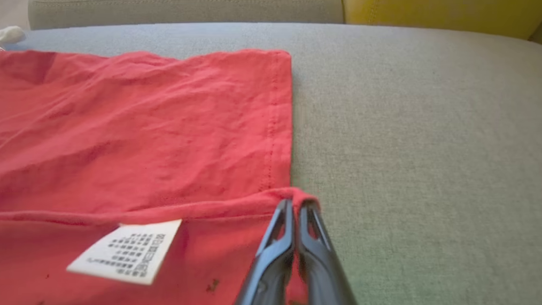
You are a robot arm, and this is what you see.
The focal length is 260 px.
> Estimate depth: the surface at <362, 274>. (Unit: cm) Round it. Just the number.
13
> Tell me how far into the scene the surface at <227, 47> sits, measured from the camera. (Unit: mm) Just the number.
275
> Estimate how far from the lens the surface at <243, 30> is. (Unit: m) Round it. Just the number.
0.30
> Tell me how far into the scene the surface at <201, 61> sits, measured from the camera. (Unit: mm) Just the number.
241
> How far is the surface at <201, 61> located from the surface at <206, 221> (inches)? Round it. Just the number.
6
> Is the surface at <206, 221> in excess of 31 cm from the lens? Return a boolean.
False
